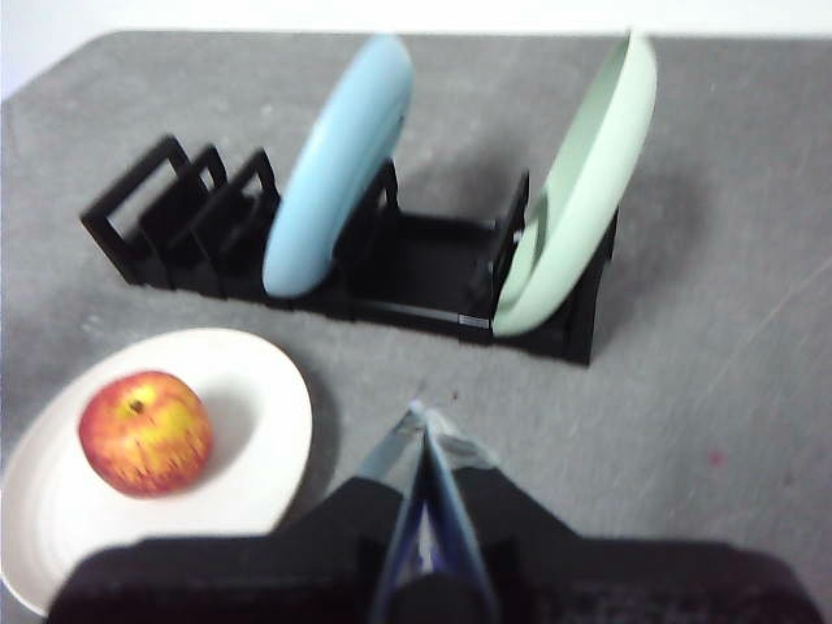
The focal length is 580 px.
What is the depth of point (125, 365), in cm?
43.5
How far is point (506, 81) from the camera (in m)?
0.670
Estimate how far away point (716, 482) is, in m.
0.335
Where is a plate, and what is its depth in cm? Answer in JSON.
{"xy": [260, 390], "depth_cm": 41.7}
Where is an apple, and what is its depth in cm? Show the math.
Location: (144, 432)
Edges: (126, 374), (166, 494)
Size in the image = sqrt((166 - 126)^2 + (494 - 374)^2) = 126 px
True size ≈ 7.7 cm
Depth = focal length * true size / size in the image = 580 * 7.7 / 126 = 35.4 cm
